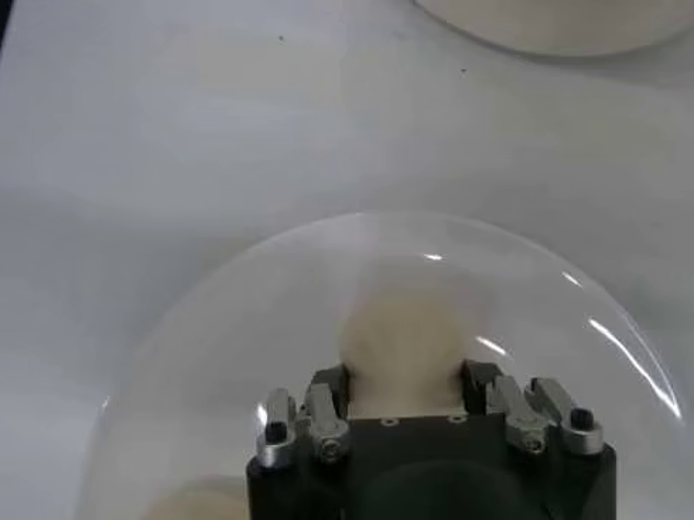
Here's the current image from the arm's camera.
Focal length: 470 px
Question: 400mm: is the baozi at [404, 339] farther than that from the camera?
1. No
2. Yes
Answer: 1

Question: How do point [662, 77] and point [687, 485] compare, which is closer to the camera?
1. point [687, 485]
2. point [662, 77]
Answer: 1

Question: What is the distance between the camera and point [516, 325]?
1. 1159mm
2. 531mm
3. 111mm
4. 243mm
Answer: 4

Question: Please tell me the depth of point [365, 33] as seen from the camera.
1. 282mm
2. 82mm
3. 152mm
Answer: 1

Question: Looking at this photo, what's the depth of point [445, 103]?
1. 275mm
2. 581mm
3. 130mm
Answer: 1

Question: Depth of point [639, 61] from the viewer?
1. 277mm
2. 1301mm
3. 600mm
4. 128mm
Answer: 1

Question: Range to point [103, 269]?
1. 262mm
2. 561mm
Answer: 1

